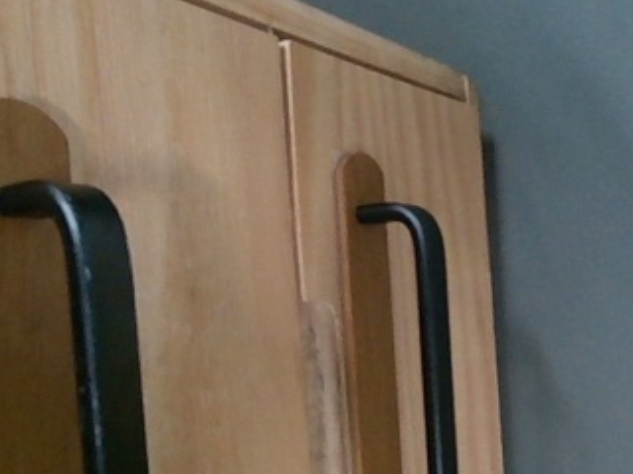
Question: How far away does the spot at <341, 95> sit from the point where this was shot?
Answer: 29.8 cm

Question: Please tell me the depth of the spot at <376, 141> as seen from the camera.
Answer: 31.3 cm

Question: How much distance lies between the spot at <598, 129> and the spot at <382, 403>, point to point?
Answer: 18.3 cm

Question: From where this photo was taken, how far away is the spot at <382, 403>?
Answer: 29.3 cm

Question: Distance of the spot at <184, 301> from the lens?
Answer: 22.2 cm

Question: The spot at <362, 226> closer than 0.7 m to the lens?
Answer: yep

